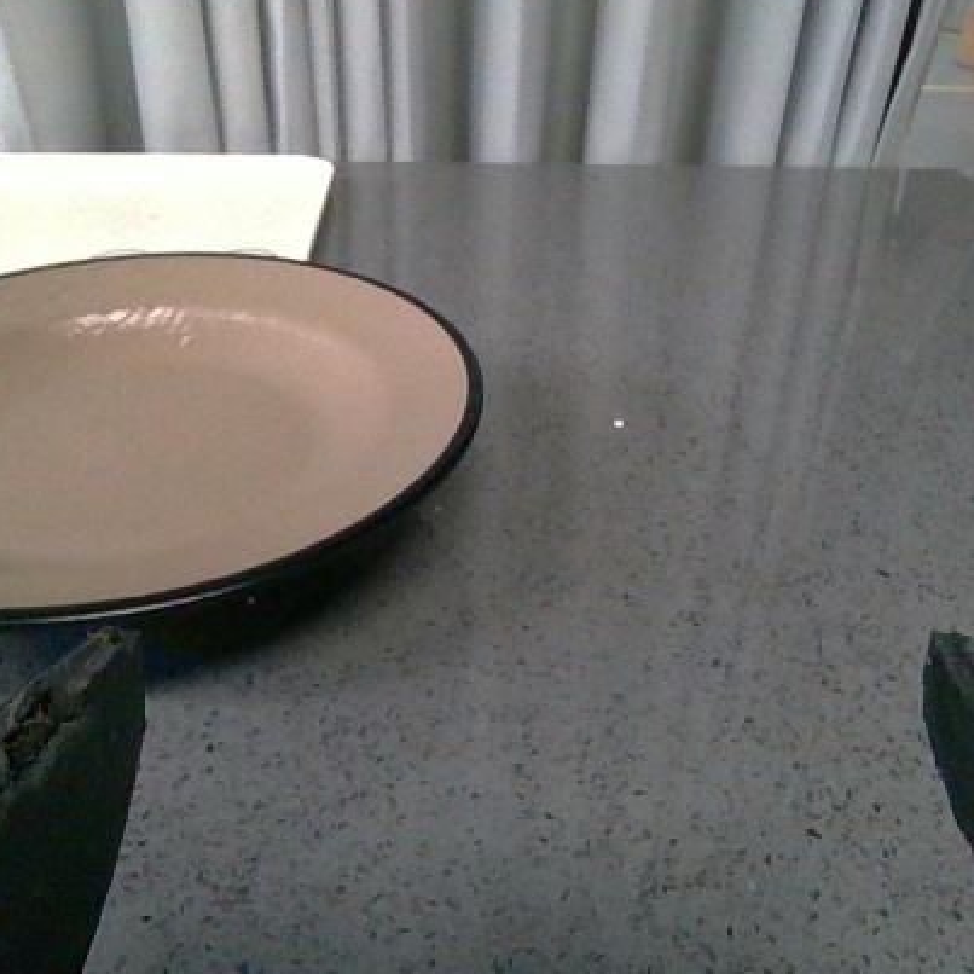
Lateral offset, tool tip to the plate at pixel <100, 443>, in mm? A rough figure will do. Positive means right. -> -120
how far till the fingertips are even with the plate at pixel <100, 443>
Answer in mm. A rough figure will do. -> 201
